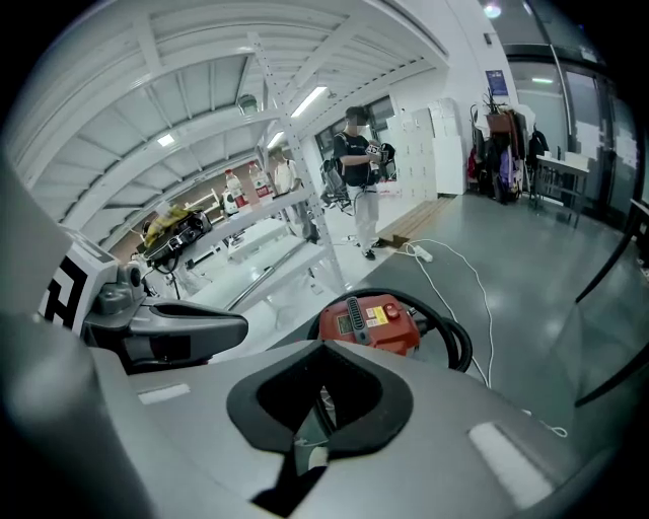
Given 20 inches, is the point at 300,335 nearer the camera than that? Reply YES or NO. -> NO
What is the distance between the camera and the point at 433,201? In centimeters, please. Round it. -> About 253 centimeters
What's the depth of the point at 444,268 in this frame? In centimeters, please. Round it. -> About 98 centimeters
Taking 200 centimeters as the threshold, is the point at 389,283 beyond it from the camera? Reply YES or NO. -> NO
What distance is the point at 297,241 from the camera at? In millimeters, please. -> About 1182 millimeters
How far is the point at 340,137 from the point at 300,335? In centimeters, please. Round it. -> About 173 centimeters
